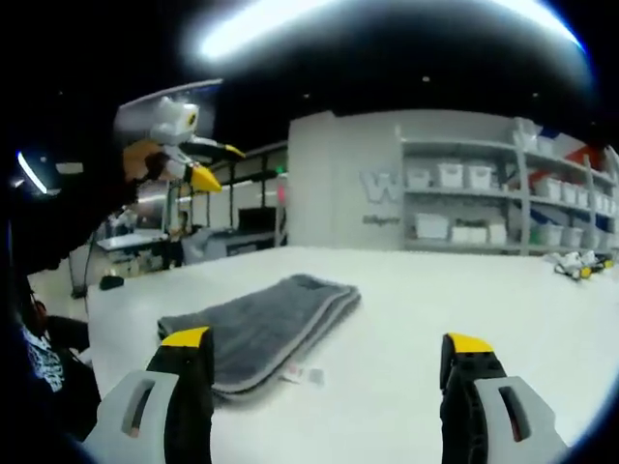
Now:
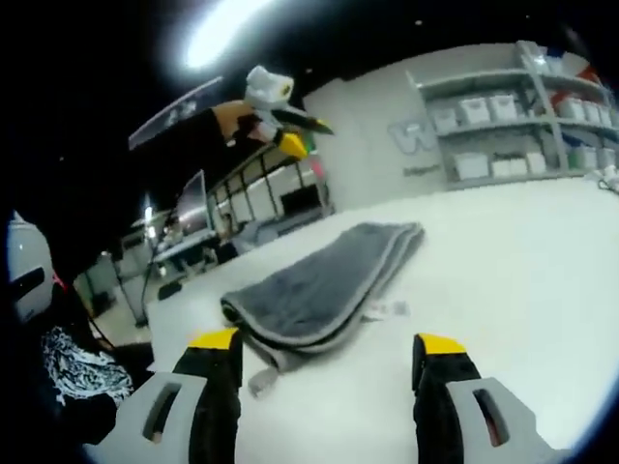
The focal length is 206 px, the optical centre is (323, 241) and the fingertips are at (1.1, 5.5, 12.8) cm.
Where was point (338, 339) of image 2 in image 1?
[257, 393]
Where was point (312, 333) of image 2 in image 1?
[233, 384]
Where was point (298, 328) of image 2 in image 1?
[220, 376]
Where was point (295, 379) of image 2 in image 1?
[218, 419]
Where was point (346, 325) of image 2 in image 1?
[265, 382]
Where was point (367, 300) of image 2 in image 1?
[287, 362]
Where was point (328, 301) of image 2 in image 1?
[252, 355]
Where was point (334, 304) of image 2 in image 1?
[256, 360]
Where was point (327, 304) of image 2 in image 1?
[250, 359]
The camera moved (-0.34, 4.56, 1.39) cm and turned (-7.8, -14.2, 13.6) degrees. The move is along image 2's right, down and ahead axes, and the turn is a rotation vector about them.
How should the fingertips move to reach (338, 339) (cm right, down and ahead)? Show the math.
Same point in image 1: (257, 393)
Lens distortion: too large to triangulate
Depth ≈ 15.8 cm
Right of the camera ≈ 1.3 cm
Down from the camera ≈ 8.3 cm
From the fingertips = (right, down, depth) - fingertips = (1.3, 8.3, 15.8) - (1.1, 5.5, 12.8) = (0.2, 2.8, 3.0) cm
Would closing now pinch that exact spot? no
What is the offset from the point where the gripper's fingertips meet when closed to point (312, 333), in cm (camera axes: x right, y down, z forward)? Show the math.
Same point in image 1: (233, 384)
Lens distortion: too large to triangulate
Depth ≈ 15.2 cm
Right of the camera ≈ -0.8 cm
Down from the camera ≈ 7.4 cm
From the fingertips = (right, down, depth) - fingertips = (-0.8, 7.4, 15.2) - (1.1, 5.5, 12.8) = (-1.9, 1.9, 2.4) cm
Would closing now pinch that exact spot? no
